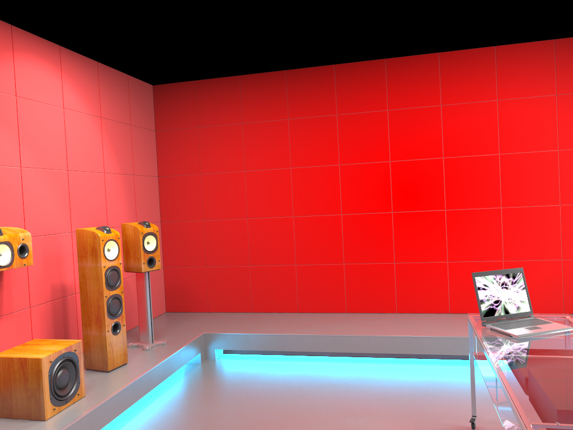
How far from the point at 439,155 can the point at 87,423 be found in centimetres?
368

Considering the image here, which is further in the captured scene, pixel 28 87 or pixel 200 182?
pixel 200 182

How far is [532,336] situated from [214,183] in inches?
142

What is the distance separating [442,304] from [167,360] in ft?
8.61

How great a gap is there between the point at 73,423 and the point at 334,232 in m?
2.98

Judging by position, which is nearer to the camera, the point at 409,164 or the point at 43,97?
the point at 43,97

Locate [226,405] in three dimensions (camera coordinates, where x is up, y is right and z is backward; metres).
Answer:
(-1.34, -0.42, -3.50)

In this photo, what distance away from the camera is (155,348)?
4119 mm

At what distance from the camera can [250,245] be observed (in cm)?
523

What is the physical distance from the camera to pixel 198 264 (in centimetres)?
538

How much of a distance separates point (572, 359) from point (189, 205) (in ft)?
13.3

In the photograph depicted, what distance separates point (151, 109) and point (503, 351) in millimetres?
4341

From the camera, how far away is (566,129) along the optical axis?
14.7ft

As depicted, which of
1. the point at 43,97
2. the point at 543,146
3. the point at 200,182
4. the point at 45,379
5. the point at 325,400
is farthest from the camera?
the point at 200,182

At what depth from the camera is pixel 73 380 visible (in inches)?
120

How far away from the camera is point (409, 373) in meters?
3.95

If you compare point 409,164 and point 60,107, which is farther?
point 409,164

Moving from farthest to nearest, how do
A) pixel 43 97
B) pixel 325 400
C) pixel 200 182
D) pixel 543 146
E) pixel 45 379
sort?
1. pixel 200 182
2. pixel 543 146
3. pixel 43 97
4. pixel 325 400
5. pixel 45 379

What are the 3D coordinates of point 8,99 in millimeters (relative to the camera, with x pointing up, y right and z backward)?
(794, -1919, -3428)

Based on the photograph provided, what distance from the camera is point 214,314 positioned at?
17.3 ft

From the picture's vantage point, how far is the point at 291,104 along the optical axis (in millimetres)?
5067

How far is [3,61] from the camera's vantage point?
134 inches

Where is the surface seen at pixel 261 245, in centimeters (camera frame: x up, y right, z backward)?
(-32, -26, -521)
